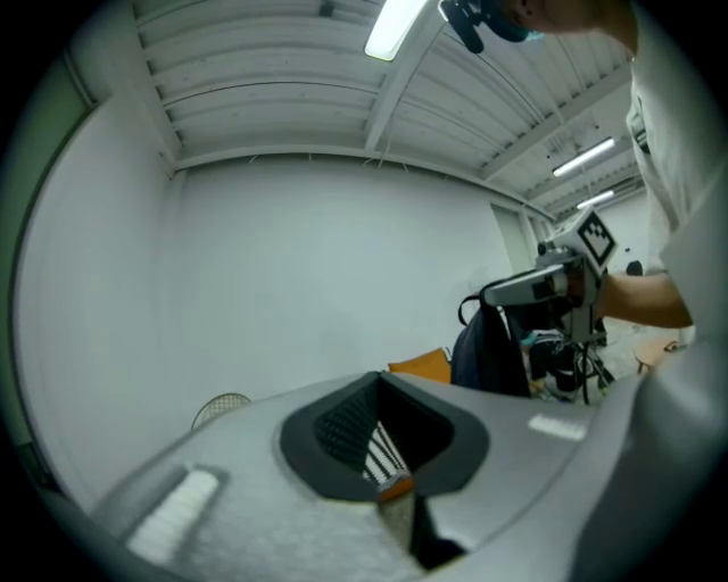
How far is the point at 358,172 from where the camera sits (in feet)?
6.470

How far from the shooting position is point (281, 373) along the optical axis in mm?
1288

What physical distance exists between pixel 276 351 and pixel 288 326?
0.237m

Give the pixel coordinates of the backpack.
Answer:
(497, 355)

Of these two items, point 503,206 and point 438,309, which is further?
point 503,206

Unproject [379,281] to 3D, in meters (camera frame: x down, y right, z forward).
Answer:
(-0.097, 0.110, 1.762)

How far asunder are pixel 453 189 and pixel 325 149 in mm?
2194

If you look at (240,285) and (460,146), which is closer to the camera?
(240,285)

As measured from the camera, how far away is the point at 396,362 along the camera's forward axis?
1.654 metres

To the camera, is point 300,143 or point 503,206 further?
point 503,206

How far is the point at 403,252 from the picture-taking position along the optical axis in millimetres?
1937

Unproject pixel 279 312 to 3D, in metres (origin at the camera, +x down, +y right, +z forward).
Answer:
(0.186, -0.777, 1.387)

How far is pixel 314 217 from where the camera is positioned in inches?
65.32

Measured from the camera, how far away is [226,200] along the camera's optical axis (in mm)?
1372

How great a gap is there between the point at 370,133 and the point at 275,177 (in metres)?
1.175

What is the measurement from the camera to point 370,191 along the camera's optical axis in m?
1.964

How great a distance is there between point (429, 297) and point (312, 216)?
5.162 feet

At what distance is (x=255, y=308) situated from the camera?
132.3 centimetres
